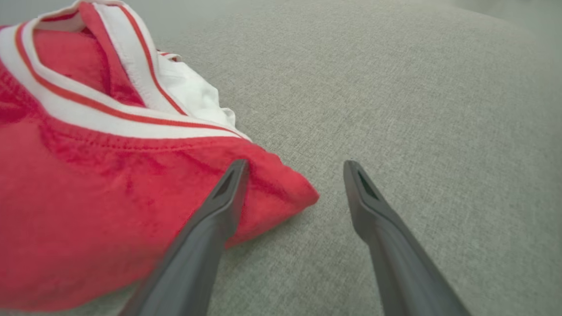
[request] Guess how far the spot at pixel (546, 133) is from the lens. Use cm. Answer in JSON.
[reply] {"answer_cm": 17.8}
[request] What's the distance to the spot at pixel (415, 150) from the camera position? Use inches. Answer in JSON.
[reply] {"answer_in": 6.1}
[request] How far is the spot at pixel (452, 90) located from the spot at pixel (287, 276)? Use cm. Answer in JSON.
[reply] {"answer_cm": 20.6}
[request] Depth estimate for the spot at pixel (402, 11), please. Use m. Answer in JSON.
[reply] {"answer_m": 0.327}
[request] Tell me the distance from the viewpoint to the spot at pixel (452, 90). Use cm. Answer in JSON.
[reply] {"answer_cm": 20.0}
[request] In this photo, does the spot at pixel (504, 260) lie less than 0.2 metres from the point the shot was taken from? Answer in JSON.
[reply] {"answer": true}
